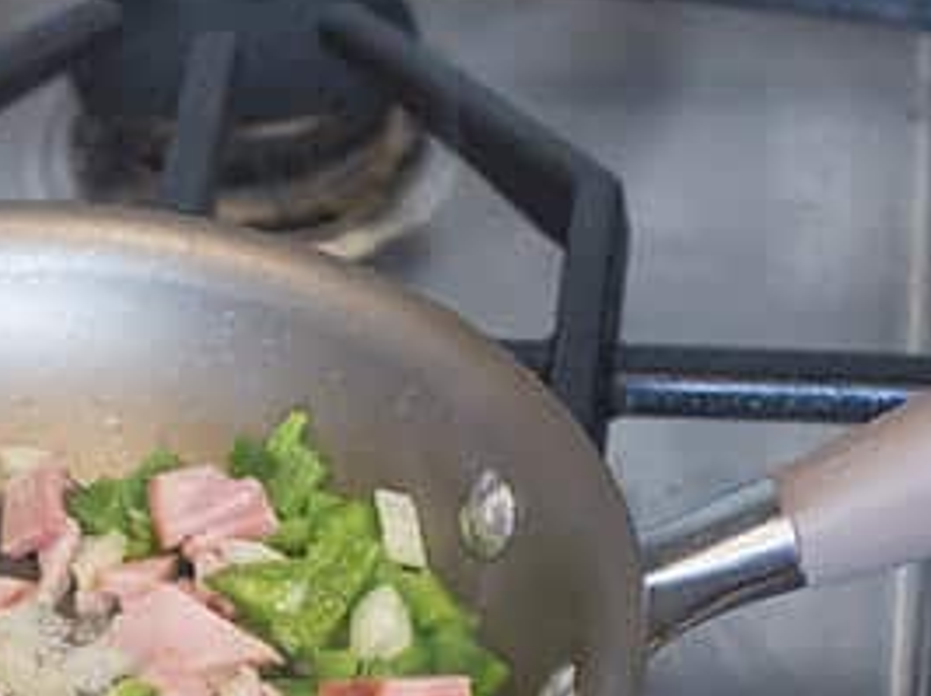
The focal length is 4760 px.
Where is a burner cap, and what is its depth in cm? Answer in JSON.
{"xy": [271, 61], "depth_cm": 103.5}
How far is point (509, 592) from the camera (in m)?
0.899
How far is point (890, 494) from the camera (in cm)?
84.1
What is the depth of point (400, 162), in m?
1.059
